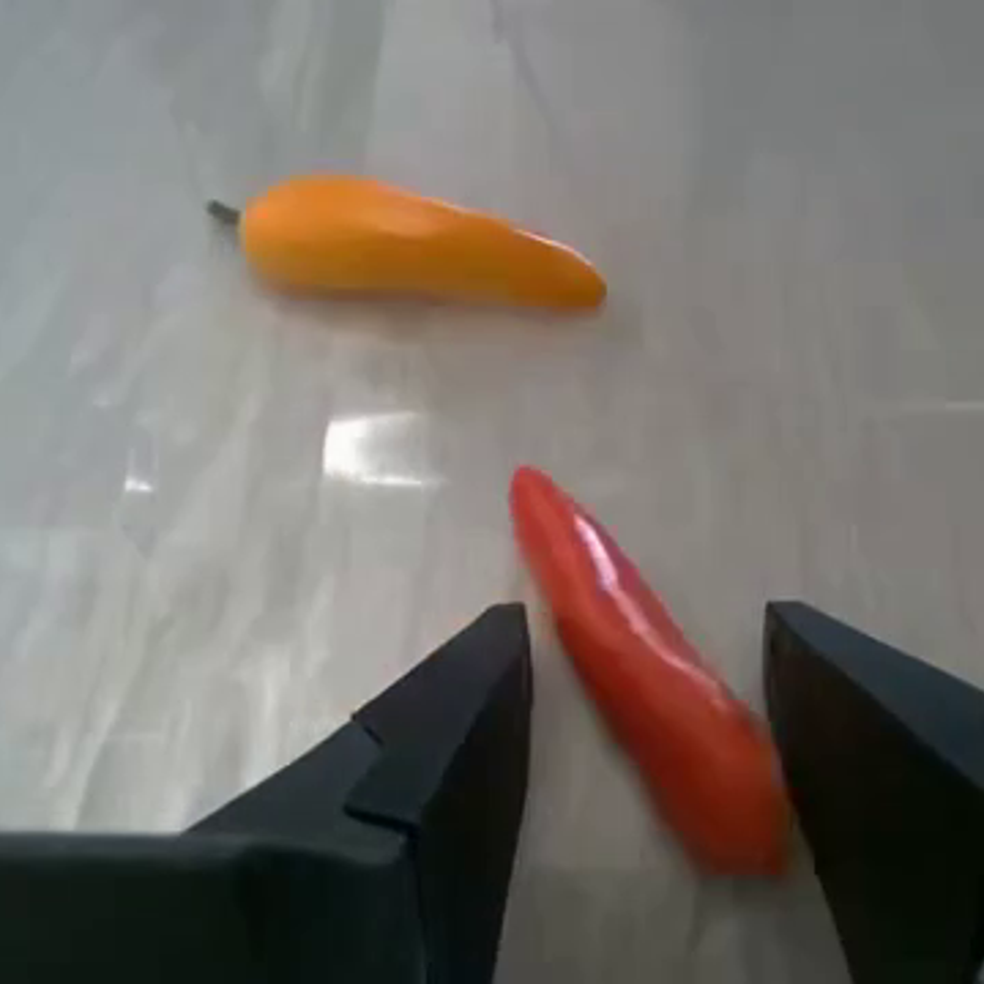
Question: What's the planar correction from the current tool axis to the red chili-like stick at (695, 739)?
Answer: 0.004 meters right, 0.001 meters down

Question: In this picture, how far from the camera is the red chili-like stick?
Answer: approximately 0.095 meters

